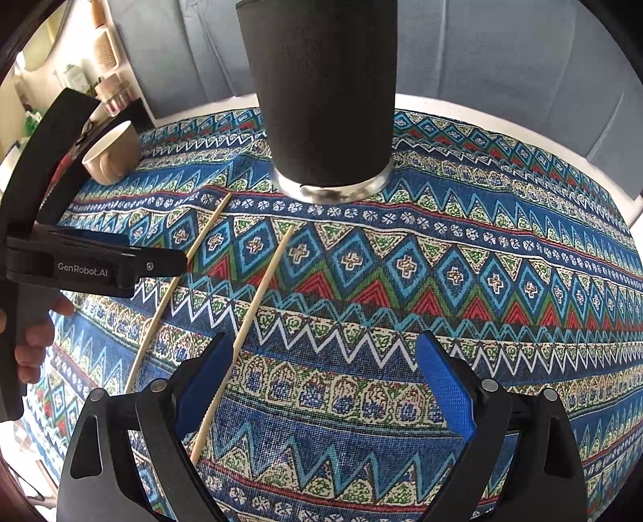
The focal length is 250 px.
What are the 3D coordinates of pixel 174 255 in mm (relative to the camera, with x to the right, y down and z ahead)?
(-97, -8, 143)

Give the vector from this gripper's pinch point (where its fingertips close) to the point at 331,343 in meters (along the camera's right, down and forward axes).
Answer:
(0.005, 0.007, 0.008)

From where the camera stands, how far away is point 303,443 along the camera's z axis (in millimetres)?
110

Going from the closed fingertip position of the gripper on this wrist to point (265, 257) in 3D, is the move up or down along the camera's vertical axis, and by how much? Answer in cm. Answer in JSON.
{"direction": "up", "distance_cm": 4.4}

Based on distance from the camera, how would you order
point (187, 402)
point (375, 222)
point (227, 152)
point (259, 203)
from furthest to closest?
point (227, 152)
point (259, 203)
point (375, 222)
point (187, 402)

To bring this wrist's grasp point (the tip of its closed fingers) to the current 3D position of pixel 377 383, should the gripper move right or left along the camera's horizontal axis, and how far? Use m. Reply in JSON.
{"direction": "right", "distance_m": 0.030}

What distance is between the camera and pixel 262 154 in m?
0.23

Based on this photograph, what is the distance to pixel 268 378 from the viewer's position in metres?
0.13

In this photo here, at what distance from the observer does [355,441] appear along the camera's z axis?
0.11m

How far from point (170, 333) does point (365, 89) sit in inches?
8.11

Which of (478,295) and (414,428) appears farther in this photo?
(478,295)

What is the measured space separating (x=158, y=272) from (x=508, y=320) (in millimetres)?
231

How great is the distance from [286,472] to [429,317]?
4.95 inches

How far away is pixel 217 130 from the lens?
0.932 feet

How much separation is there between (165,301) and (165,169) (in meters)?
0.20

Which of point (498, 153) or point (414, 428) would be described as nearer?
point (414, 428)

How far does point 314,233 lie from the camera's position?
0.582ft

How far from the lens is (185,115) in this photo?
14.64 inches

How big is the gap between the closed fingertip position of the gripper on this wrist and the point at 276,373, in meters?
0.04

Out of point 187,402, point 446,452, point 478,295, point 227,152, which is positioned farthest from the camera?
point 227,152

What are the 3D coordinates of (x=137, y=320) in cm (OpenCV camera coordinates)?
(-14.4, 4.2, 15.2)

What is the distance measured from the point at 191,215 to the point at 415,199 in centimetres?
19.2

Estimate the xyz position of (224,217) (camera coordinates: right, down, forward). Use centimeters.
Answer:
(-8.1, -4.2, 19.6)

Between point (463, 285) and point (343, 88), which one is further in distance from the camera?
point (463, 285)

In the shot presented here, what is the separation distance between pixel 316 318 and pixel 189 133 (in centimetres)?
34.8

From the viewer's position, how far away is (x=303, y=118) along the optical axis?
137mm

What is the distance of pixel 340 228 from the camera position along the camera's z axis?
0.580 feet
